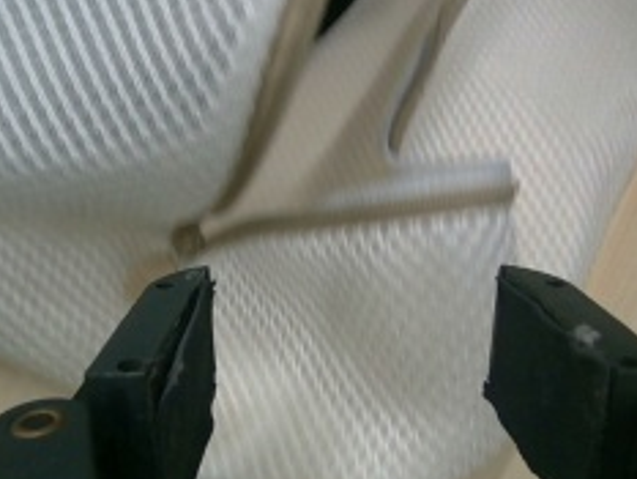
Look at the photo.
> Tell me the distance from the viewpoint to the spot at (299,302).
about 18.3 centimetres
> Tell me the distance from the viewpoint to the spot at (630,387).
about 6.9 centimetres
> Tell me the distance from the viewpoint to the spot at (600,474).
about 7.1 centimetres
> Tell me the distance from the viewpoint to the spot at (348,113).
about 21.1 centimetres
> Tell me the distance from the viewpoint to the spot at (559,477).
about 7.9 centimetres
> Tell me the distance from the viewpoint to the spot at (373,64).
about 21.9 centimetres
> Estimate how far from the lens the spot at (463,132) is.
about 20.7 centimetres
